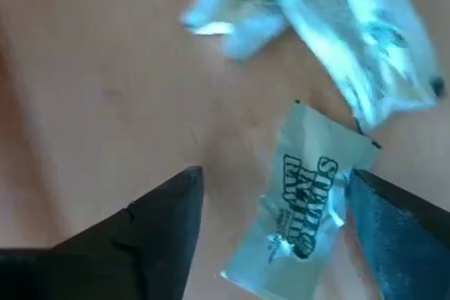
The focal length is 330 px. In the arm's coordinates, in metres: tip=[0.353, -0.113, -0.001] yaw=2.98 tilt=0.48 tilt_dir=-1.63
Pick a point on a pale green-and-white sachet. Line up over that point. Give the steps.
Pale green-and-white sachet: pixel (299, 210)
Where the gripper would land: (282, 186)
Gap right in the picture ≈ 0.005 m
Gap up in the picture ≈ -0.007 m
Picture right, in the arm's axes = (cos(yaw), sin(yaw)) = (cos(2.98), sin(2.98)) = (-0.987, 0.161)
Picture up, in the arm's axes = (-sin(yaw), cos(yaw)) = (-0.161, -0.987)
Move = gap right × picture right + gap up × picture up = 0.005 × (-0.987, 0.161) + (-0.007) × (-0.161, -0.987) = (-0.004, 0.008) m
New position = tip + move = (0.353, -0.113) + (-0.004, 0.008) = (0.349, -0.105) m
Distance to move = √((-0.004)² + 0.008²) = 0.009 m
Lined up to begin with (within 0.02 m)? 0.009 < 0.02, so yes
